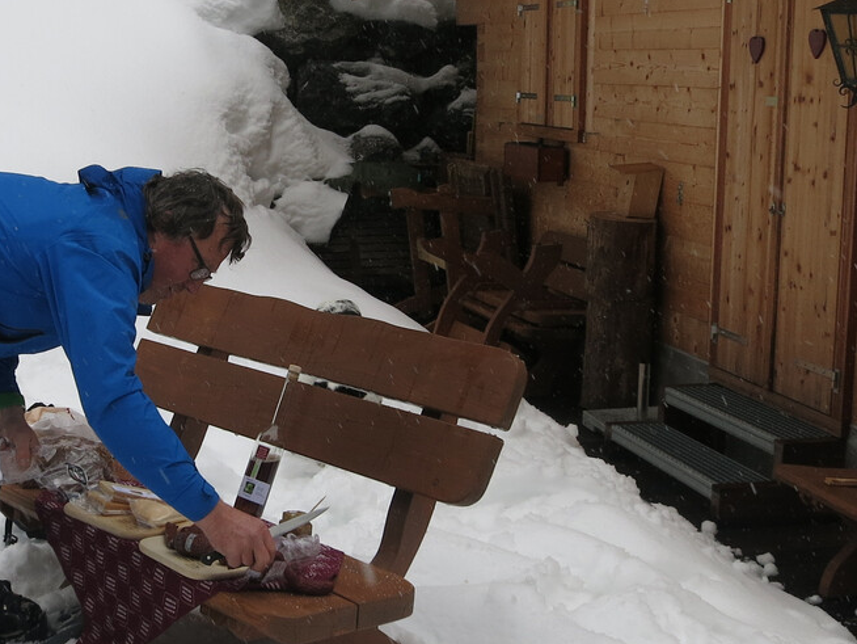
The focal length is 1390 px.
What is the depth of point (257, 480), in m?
3.37
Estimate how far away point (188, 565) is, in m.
2.94
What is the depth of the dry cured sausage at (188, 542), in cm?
301.8
